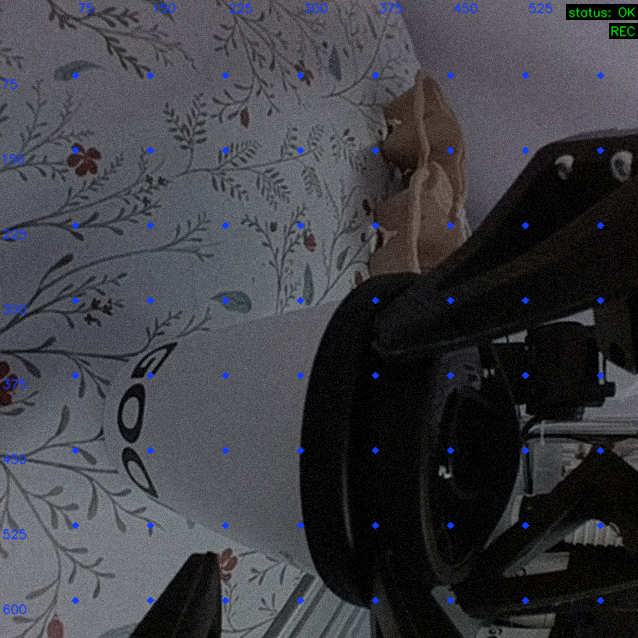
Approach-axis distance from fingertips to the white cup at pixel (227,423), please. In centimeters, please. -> ~2.7cm.
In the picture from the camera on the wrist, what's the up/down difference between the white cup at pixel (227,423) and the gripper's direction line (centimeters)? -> 2.1cm up.
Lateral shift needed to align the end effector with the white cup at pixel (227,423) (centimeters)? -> 1.6cm left.
